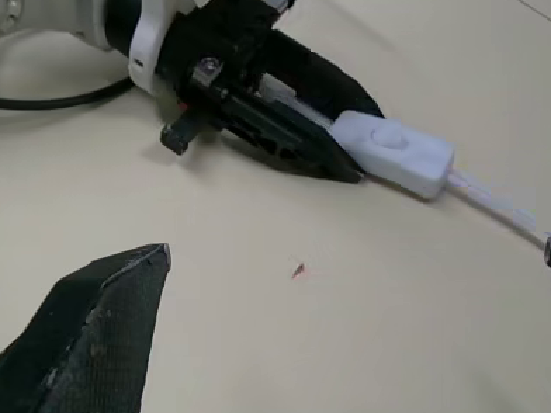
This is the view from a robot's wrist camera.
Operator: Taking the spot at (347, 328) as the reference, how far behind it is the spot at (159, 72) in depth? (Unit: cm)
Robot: 4.3 centimetres
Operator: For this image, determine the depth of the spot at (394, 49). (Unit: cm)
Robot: 31.6 centimetres
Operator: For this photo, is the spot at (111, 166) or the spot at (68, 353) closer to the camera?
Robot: the spot at (68, 353)
